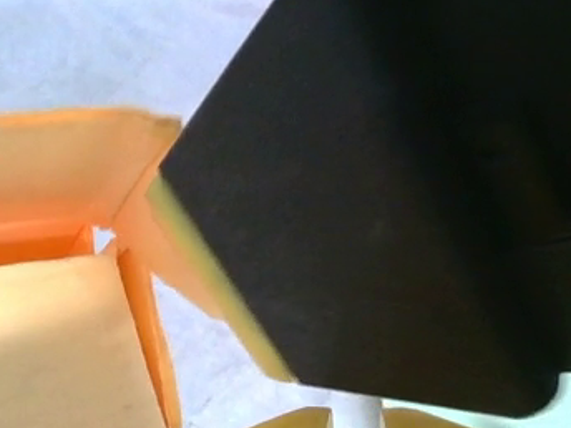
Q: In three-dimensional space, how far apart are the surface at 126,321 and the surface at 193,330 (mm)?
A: I get 125 millimeters.
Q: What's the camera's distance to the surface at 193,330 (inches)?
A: Maybe 9.6 inches.
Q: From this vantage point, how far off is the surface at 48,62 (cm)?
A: 28.3 centimeters or so.
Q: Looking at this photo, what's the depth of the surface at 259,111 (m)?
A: About 0.071 meters from the camera.
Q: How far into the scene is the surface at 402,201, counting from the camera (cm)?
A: It's roughly 6.8 centimeters from the lens.
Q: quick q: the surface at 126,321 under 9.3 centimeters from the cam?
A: no
